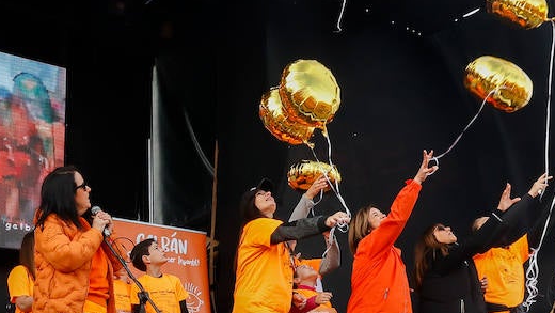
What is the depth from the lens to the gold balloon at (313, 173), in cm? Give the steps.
Edges: (287, 180), (338, 170)
Physical size across the view ~ 39.4 cm
Size in the image = sqrt((338 - 287)**2 + (180 - 170)**2) = 52 px
Focal length ~ 950 px
Depth = focal length * physical size / size in the image = 950 * 39.4 / 52 = 719.8 cm
